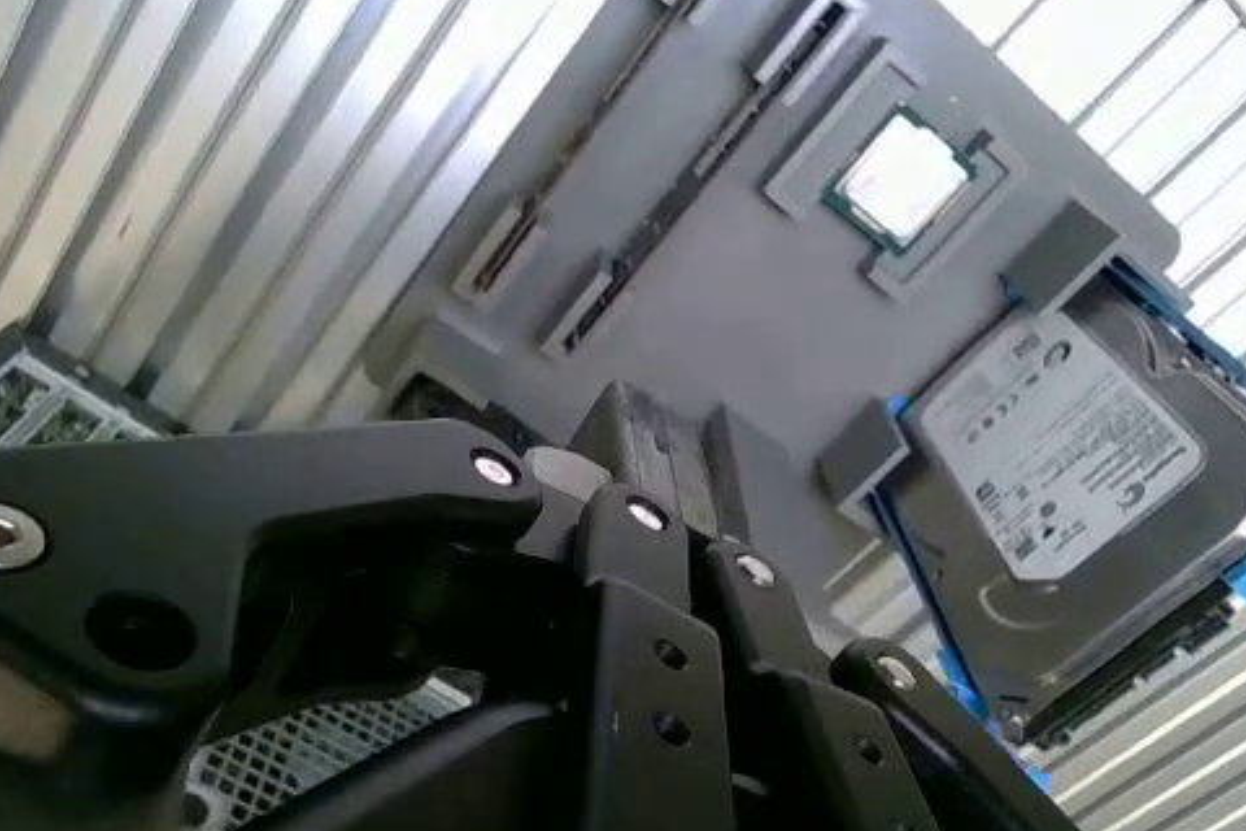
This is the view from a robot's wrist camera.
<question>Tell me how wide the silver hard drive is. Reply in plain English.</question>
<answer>Side to side, the width of the silver hard drive is about 10.1 cm.</answer>
